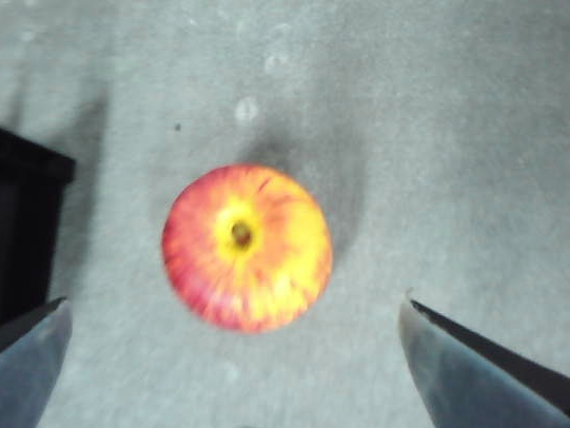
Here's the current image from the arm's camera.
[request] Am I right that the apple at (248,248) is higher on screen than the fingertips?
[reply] yes
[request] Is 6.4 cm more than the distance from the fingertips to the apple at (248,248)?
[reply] yes
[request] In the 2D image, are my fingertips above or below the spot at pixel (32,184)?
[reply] below
